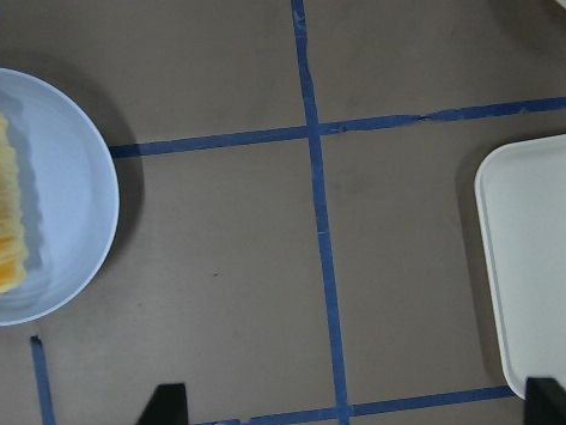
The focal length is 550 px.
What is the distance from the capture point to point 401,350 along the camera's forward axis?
47.3cm

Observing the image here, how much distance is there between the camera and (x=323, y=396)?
1.571 ft

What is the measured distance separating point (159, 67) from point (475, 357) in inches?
14.19

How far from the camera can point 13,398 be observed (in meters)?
0.485

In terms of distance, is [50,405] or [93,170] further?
[50,405]

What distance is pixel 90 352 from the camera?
479 millimetres

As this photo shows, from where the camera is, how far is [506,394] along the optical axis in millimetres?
475

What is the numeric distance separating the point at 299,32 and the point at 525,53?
18.9 cm

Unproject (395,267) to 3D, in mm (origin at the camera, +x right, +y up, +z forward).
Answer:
(95, -47, 466)

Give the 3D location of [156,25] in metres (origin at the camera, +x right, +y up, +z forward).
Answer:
(-0.103, 0.151, 0.448)

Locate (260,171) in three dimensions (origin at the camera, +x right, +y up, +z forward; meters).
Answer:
(-0.019, 0.034, 0.459)

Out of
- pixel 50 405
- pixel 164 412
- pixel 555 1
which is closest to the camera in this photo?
pixel 164 412

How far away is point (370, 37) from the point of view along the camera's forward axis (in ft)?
1.463

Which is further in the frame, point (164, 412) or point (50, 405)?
point (50, 405)

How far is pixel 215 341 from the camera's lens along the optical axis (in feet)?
1.560

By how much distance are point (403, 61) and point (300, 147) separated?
4.37 inches

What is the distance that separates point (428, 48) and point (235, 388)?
329mm

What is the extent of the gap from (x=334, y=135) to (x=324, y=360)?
7.52 inches

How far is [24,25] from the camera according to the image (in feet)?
1.481

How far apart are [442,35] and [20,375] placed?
452 millimetres

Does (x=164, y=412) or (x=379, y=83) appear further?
(x=379, y=83)

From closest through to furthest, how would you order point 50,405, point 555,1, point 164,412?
point 164,412 < point 555,1 < point 50,405

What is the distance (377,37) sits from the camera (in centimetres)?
44.6
